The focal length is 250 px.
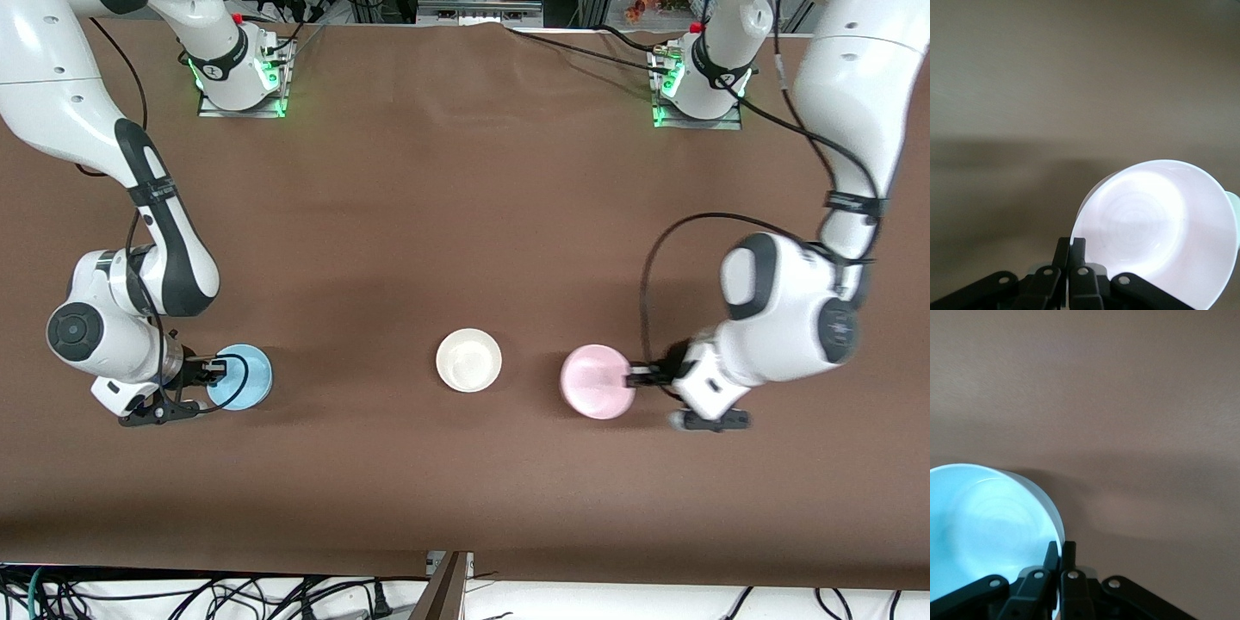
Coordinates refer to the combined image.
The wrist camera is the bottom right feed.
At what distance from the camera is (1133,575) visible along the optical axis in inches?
7.73

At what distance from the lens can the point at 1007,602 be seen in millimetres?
91

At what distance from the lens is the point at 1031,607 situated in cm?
8.8

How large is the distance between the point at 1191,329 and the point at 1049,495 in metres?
0.155

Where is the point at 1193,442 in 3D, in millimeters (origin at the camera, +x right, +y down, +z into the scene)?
(79, -17, 184)

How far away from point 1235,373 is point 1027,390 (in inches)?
5.86

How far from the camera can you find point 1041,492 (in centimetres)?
17.4

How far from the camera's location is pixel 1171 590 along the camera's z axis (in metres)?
0.198

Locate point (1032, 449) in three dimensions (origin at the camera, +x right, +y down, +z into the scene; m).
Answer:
(-0.039, -0.011, 0.184)

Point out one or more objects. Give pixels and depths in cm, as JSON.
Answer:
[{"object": "blue bowl", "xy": [969, 536], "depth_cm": 18.7}]

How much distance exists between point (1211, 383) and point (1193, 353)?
0.024 meters

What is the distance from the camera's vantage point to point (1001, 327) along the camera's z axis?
6.83 inches

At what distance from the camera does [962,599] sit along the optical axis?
0.098 metres

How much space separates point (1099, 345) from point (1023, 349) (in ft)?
0.177

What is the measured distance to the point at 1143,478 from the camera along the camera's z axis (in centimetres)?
18.7
